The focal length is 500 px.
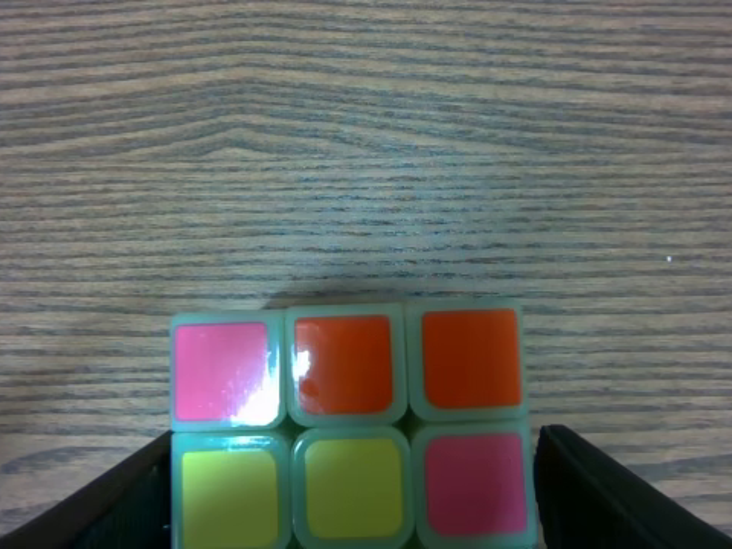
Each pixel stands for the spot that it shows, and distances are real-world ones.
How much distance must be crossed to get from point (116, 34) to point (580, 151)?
5.35 inches

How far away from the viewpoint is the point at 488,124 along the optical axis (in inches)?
5.39

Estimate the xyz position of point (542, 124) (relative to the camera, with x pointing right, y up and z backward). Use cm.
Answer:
(4.9, 4.2, -13.7)

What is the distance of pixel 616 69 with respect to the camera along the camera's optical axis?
5.43 inches

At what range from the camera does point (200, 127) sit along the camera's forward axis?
0.452ft

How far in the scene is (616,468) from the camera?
0.073 metres

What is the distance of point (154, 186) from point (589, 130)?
0.121 m

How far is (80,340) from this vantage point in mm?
133

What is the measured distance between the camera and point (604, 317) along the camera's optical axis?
0.433 feet

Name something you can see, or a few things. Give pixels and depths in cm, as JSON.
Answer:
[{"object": "cube", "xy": [345, 427], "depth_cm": 7.4}]

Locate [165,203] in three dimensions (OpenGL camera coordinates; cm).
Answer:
(-5.5, 2.0, -13.6)

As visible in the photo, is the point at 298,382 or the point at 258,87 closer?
the point at 298,382

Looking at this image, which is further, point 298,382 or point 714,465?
point 714,465

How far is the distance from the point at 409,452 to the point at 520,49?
0.117 m

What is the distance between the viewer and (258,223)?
5.32 inches

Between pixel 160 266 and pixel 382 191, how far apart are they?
6.4 centimetres

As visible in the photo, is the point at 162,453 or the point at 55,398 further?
the point at 55,398

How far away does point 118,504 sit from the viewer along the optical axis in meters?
0.065
